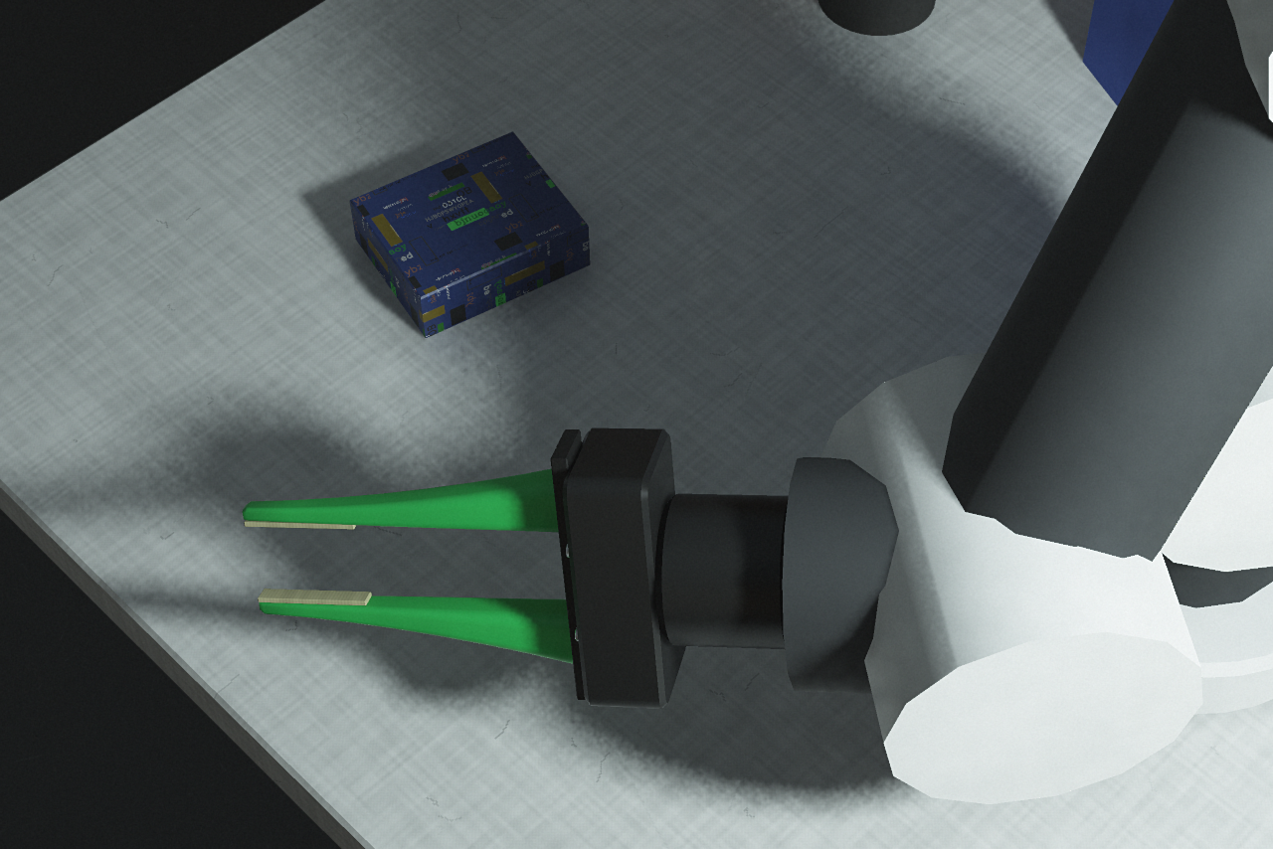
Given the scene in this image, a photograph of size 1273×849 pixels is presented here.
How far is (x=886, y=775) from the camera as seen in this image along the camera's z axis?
0.855 meters

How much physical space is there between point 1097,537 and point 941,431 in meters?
0.065

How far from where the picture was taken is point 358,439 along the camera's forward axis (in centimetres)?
95.9

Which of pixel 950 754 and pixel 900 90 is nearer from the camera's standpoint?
pixel 950 754

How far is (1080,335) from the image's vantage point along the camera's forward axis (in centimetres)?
68.2

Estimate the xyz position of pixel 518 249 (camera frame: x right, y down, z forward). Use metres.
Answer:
(-0.052, -0.078, 0.989)

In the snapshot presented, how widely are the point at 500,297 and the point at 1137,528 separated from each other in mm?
379

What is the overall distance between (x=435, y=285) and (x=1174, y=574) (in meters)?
0.341

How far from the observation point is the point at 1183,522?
778mm

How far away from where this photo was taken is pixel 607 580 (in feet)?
2.504

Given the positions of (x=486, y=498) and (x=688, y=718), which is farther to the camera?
(x=688, y=718)

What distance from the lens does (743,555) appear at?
2.471 feet

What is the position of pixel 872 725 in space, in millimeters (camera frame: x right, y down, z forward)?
(92, 117, 869)

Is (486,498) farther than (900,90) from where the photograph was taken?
No

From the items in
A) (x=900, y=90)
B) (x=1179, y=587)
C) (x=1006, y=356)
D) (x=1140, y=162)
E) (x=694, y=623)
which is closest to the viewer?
(x=1140, y=162)

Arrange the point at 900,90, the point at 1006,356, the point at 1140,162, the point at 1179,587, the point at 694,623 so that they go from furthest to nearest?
the point at 900,90, the point at 1179,587, the point at 694,623, the point at 1006,356, the point at 1140,162

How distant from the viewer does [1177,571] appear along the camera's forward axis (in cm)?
84.4

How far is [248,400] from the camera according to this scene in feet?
3.194

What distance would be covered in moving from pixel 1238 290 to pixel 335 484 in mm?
423

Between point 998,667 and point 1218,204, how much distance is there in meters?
0.158

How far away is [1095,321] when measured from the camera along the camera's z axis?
67.8 centimetres

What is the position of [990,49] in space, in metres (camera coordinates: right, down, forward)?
(0.176, -0.186, 1.105)

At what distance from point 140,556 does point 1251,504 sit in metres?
0.446
